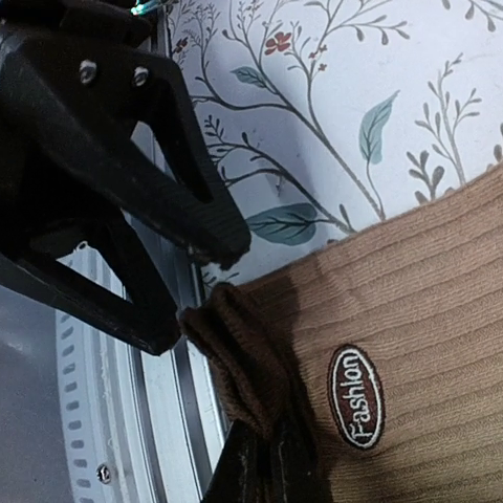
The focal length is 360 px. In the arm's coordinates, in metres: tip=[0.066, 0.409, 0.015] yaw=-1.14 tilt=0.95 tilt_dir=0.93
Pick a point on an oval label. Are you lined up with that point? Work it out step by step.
Oval label: at (355, 388)
Where the gripper would land if lowered straight down: (279, 428)
Gap right in the picture ≈ 0.027 m
Gap up in the picture ≈ 0.013 m
Picture right, in the arm's axes = (cos(yaw), sin(yaw)) = (cos(-1.14), sin(-1.14)) = (0.418, -0.909)
Picture up, in the arm's axes = (-sin(yaw), cos(yaw)) = (0.909, 0.418)
Move = gap right × picture right + gap up × picture up = 0.027 × (0.418, -0.909) + 0.013 × (0.909, 0.418) = (0.023, -0.019) m
New position = tip + move = (0.066, 0.409) + (0.023, -0.019) = (0.089, 0.390) m
Length of the move = √(0.023² + (-0.019)²) = 0.030 m
Lined up (within 0.02 m)? 0.030 ≥ 0.02, so no
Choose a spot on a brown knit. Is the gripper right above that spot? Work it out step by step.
Brown knit: at (464, 296)
Where the gripper would land if lowered straight down: (279, 428)
Gap right in the picture ≈ 0.057 m
Gap up in the picture ≈ 0.032 m
Picture right, in the arm's axes = (cos(yaw), sin(yaw)) = (cos(-1.14), sin(-1.14)) = (0.418, -0.909)
Picture up, in the arm's axes = (-sin(yaw), cos(yaw)) = (0.909, 0.418)
Move = gap right × picture right + gap up × picture up = 0.057 × (0.418, -0.909) + 0.032 × (0.909, 0.418) = (0.053, -0.038) m
New position = tip + move = (0.066, 0.409) + (0.053, -0.038) = (0.119, 0.371) m
Length of the move = √(0.053² + (-0.038)²) = 0.065 m
Lined up (within 0.02 m)? 0.065 ≥ 0.02, so no
